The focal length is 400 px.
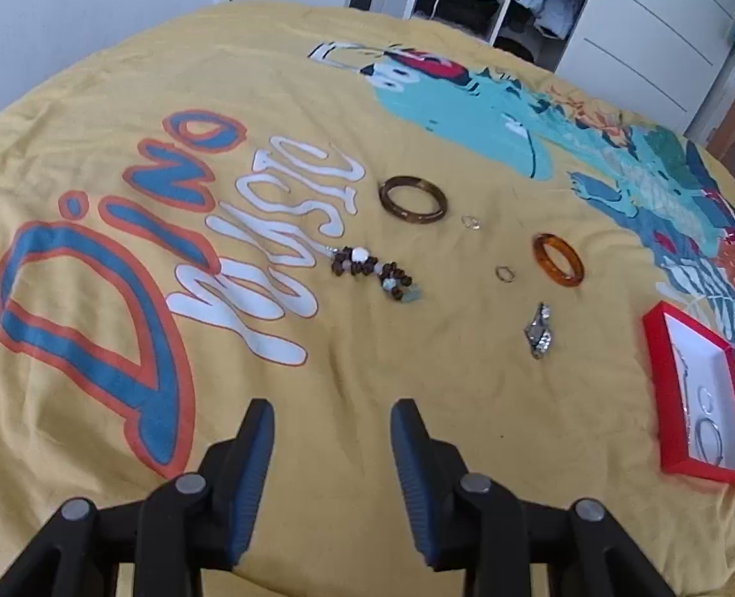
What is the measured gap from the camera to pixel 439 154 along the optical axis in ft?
1.624

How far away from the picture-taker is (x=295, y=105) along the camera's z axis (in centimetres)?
47.5

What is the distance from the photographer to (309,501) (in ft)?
0.678

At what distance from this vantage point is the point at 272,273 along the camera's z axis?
295mm

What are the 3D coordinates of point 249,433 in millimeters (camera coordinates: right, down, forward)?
(-31, 36, 97)

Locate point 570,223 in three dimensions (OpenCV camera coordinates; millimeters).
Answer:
(283, -105, 490)

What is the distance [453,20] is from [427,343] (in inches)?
65.46

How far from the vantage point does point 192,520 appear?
0.212 feet

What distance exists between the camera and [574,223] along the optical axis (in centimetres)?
49.0

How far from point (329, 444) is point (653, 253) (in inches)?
23.47

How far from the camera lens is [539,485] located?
0.252 m

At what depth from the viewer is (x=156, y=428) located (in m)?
0.201

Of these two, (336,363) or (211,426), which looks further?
(336,363)

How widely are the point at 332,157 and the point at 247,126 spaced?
4.39 inches

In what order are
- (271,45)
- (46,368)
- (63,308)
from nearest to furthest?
(46,368) < (63,308) < (271,45)

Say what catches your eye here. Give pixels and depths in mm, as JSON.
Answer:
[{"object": "watch", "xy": [539, 330], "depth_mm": 353}]

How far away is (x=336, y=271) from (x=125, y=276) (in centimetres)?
16.8

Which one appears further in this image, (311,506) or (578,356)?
(578,356)
